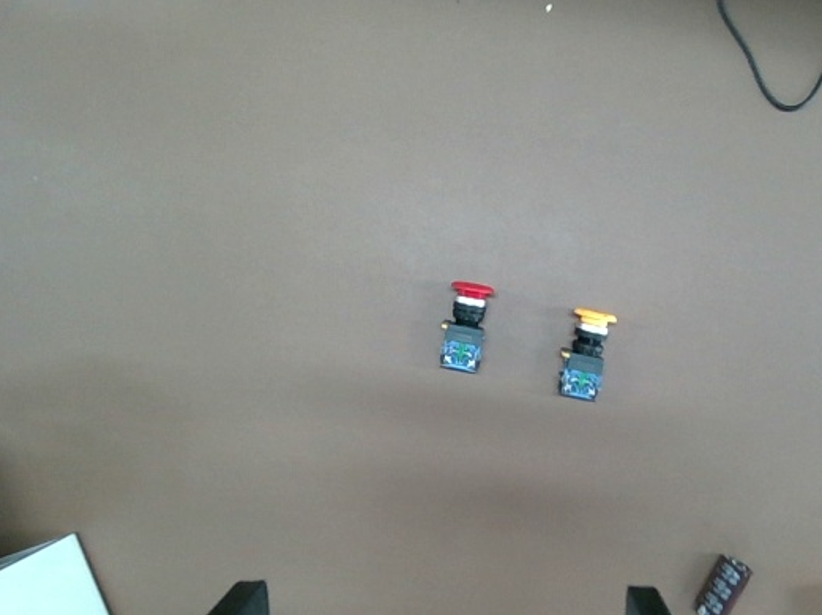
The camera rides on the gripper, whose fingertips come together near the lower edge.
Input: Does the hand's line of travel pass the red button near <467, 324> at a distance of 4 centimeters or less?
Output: no
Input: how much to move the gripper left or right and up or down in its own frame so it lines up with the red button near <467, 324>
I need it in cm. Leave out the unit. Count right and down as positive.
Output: (-0.8, -6.4)
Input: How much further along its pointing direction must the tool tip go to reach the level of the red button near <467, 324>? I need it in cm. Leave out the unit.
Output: 39.8
